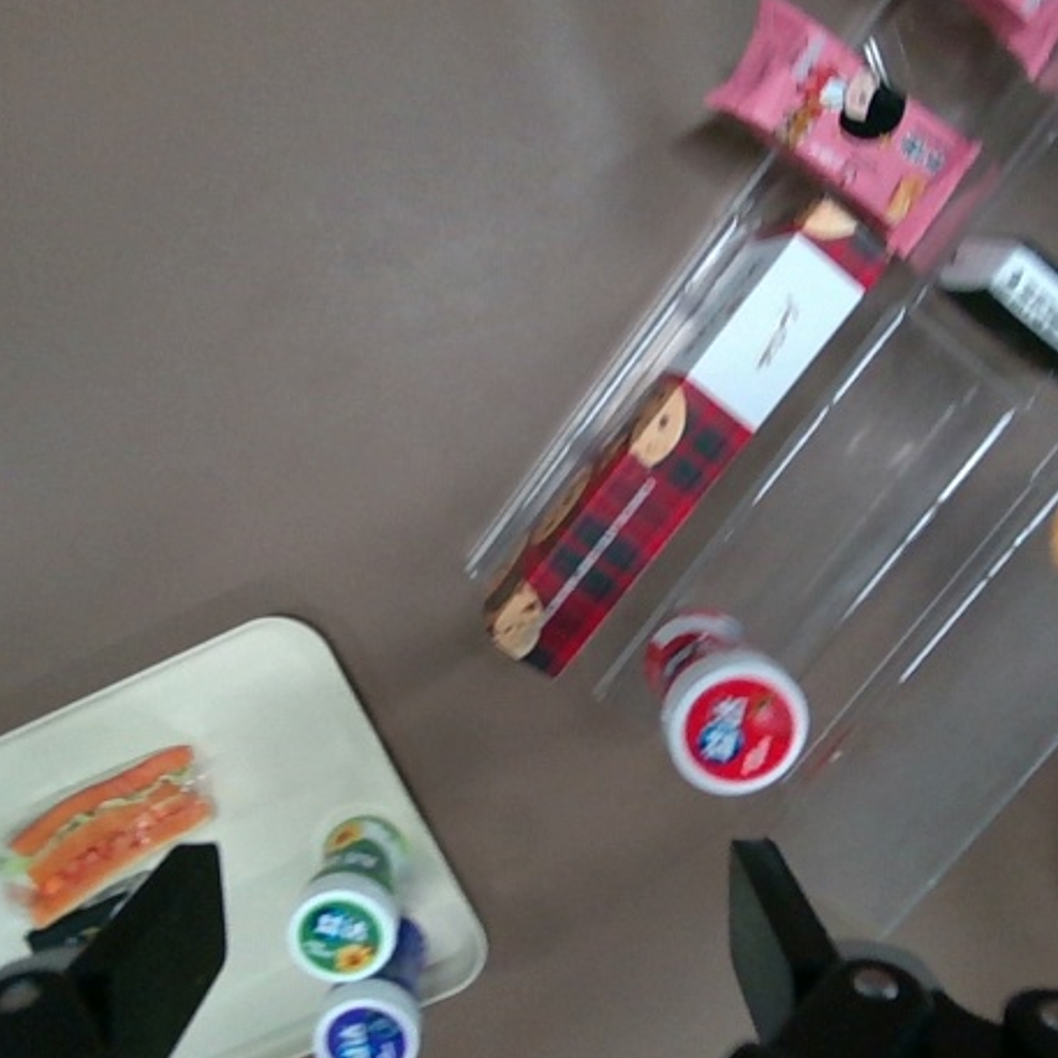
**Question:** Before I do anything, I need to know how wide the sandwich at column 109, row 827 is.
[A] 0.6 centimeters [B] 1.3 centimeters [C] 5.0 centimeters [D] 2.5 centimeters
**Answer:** [C]

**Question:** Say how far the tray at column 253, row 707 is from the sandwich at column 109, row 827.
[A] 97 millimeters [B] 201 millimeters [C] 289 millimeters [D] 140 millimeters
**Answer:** [A]

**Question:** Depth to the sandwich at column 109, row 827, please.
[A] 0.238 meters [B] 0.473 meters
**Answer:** [B]

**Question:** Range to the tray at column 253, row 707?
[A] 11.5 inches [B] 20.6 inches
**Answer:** [B]

